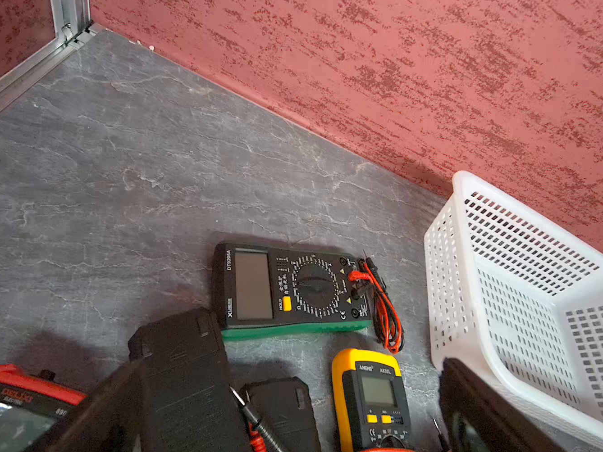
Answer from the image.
Query: In gripper-forward terms, how far away is the black face-down multimeter at x=184, y=380 from the tips (m)?
Result: 0.075 metres in the pointing direction.
Query: To aim at the black face-down multimeter at x=184, y=380, where should the TCP go, across and up or down (m)?
Result: 0.074 metres left and 0.111 metres down to line up with the black face-down multimeter at x=184, y=380.
Query: Please give the horizontal and the vertical move that line up the jaws with the yellow multimeter at x=372, y=394. (in m)
Result: Shift it 0.073 metres right and 0.179 metres down.
Query: How far does the hand have to reach forward to get level with the yellow multimeter at x=372, y=394 (m)?
Result: The yellow multimeter at x=372, y=394 is 0.110 metres ahead.
